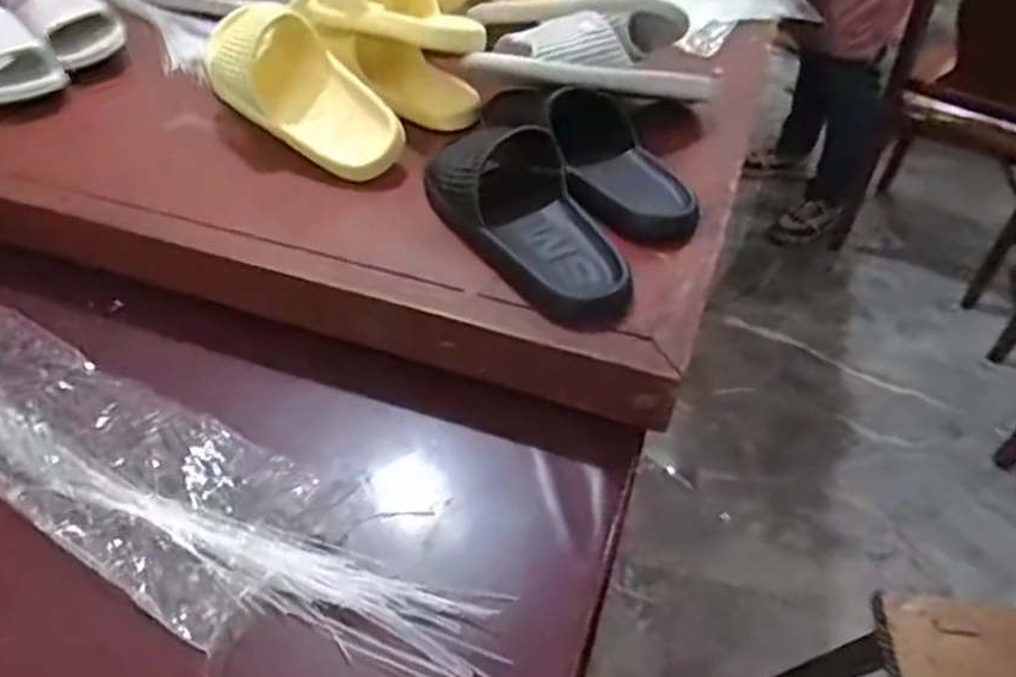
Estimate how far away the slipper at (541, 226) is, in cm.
64.1
